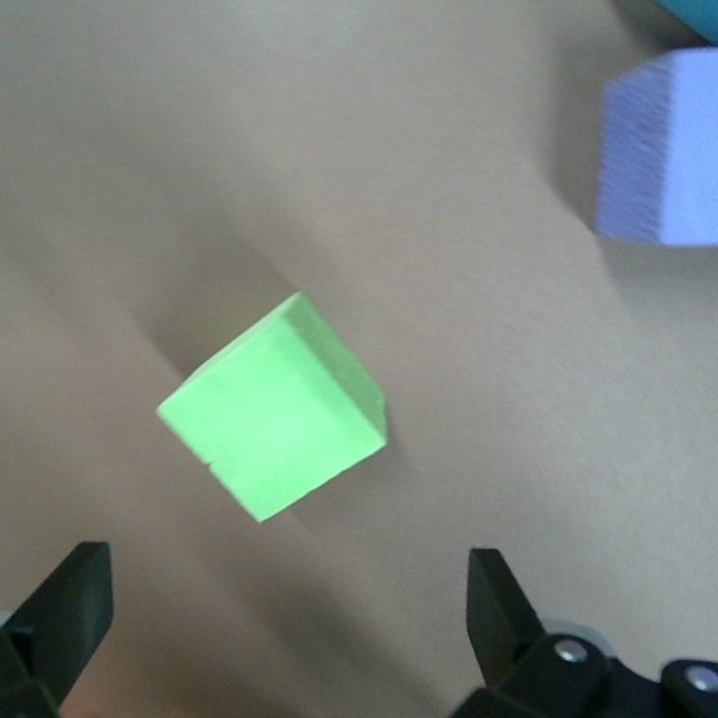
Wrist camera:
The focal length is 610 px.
how much further forward from the jaw tips to the green cube at (283, 409)
Tell me briefly.

About 5.9 cm along the axis.

Should the end effector go left or right so it's aligned with the purple block at (710, 130)? Tell me briefly.

Hmm, right.

Sideways, where's the green cube at (283, 409) compared to the fingertips? Tell me briefly.

0.6 cm to the left, roughly.

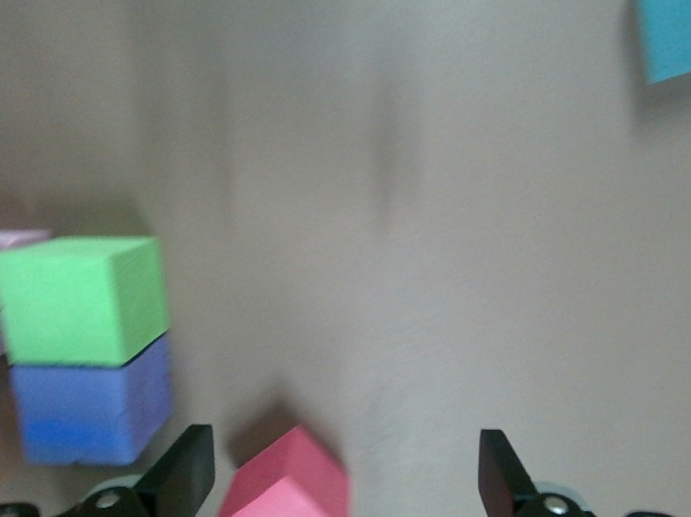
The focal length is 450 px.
how much further forward from the jaw tips to the green block at (84, 299)
Tell me briefly.

About 7.1 cm along the axis.

Should the end effector go left or right so it's aligned with the pink-red block at (285, 505)? Tell me briefly.

Hmm, left.

Sideways, where's the green block at (84, 299) compared to the fingertips? Tell me briefly.

14.0 cm to the left, roughly.

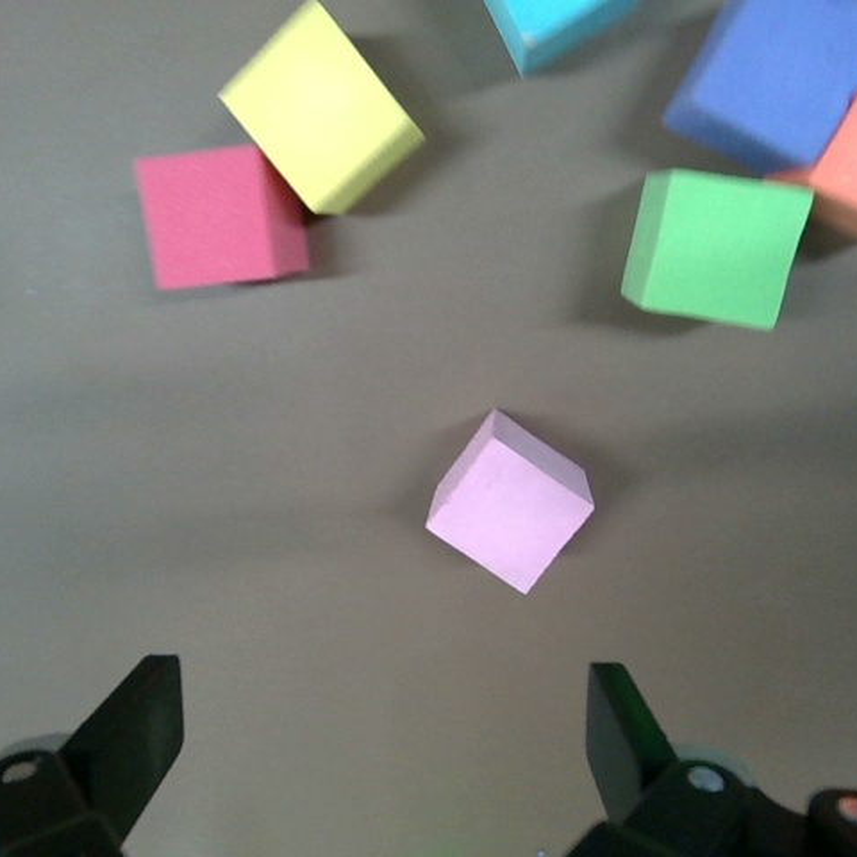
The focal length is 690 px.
how much further forward from the jaw tips to the green block at (715, 245)
Tell me briefly.

About 14.8 cm along the axis.

Should the end effector go left or right so it's aligned with the pink block at (222, 213)? Tell me briefly.

Hmm, left.

Sideways, where's the green block at (715, 245) compared to the fingertips? Tell me briefly.

13.5 cm to the right, roughly.

